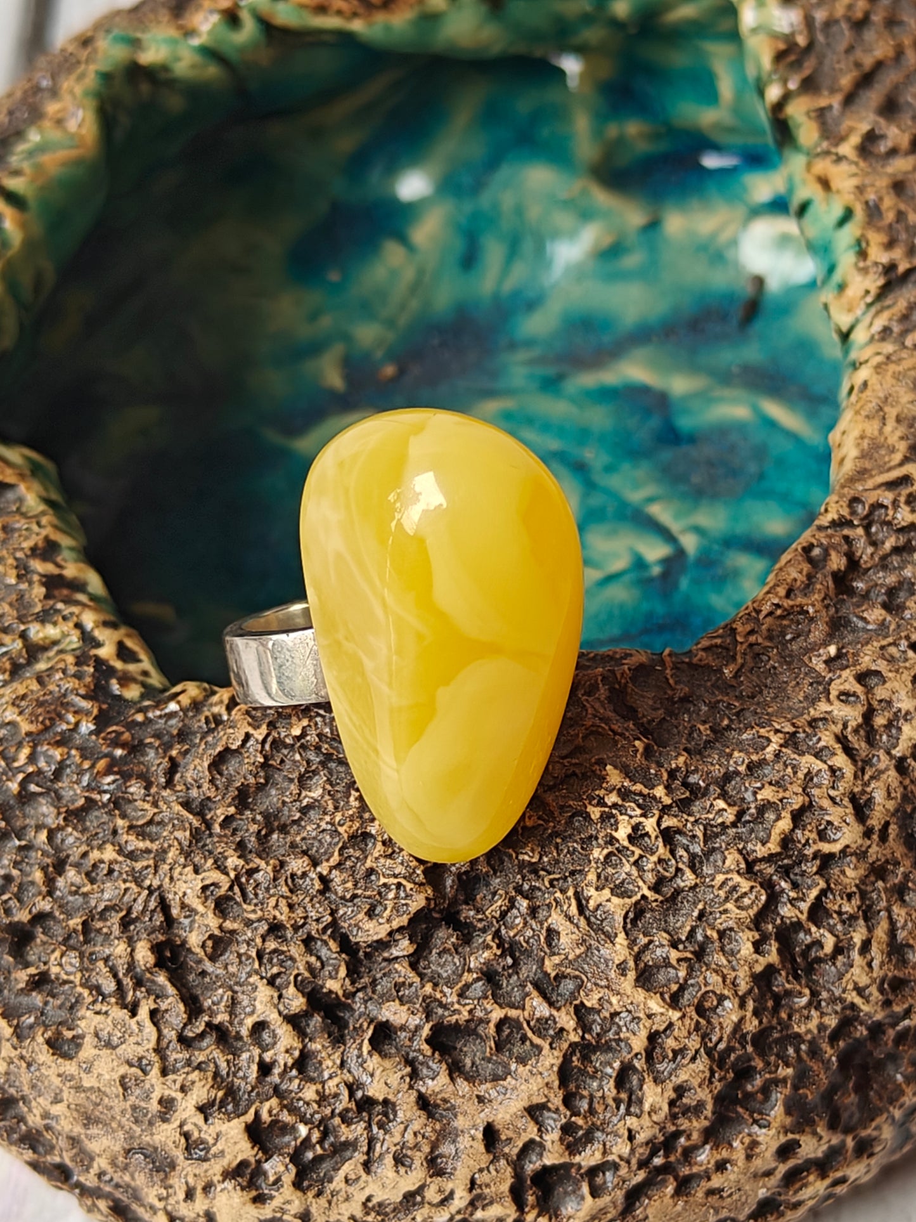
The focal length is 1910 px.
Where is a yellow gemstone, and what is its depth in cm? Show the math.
Position in the image: (441, 619)
Endpoints: (423, 409), (463, 857)
Span in pixels = √((463 − 423)² + (857 − 409)²) = 450 px
Real span ≈ 3.4 cm
Depth = focal length × real span / span in pixels = 1910 × 3.4 / 450 = 14.4 cm
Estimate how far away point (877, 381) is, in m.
0.174
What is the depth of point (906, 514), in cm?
16.5
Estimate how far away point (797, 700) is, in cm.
15.9
